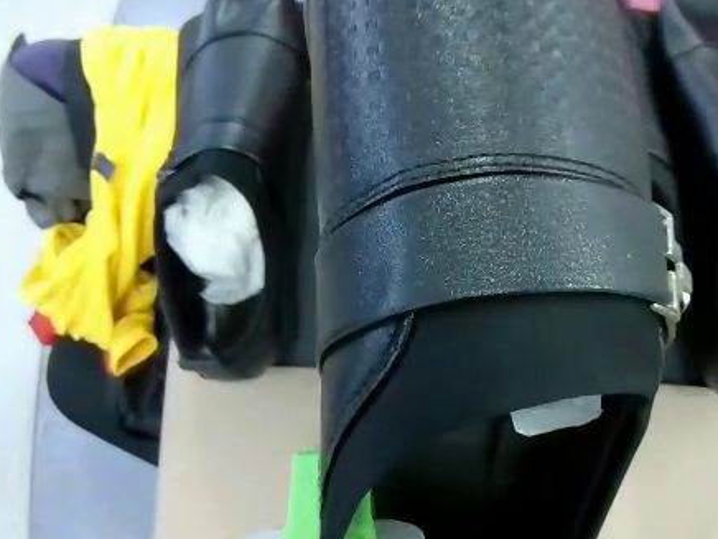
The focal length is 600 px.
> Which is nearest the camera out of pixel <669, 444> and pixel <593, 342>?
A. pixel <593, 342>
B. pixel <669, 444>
A
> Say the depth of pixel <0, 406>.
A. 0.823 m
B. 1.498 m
B
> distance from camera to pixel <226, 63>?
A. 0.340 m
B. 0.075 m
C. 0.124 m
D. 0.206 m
A
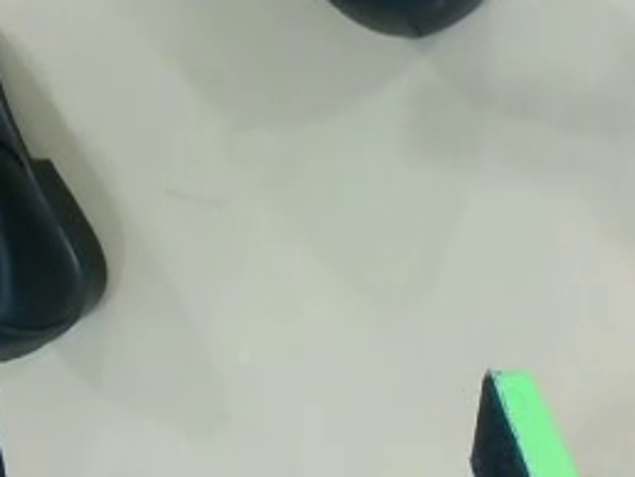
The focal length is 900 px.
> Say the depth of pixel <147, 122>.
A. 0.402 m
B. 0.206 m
A
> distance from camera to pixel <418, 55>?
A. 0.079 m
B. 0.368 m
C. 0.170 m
B
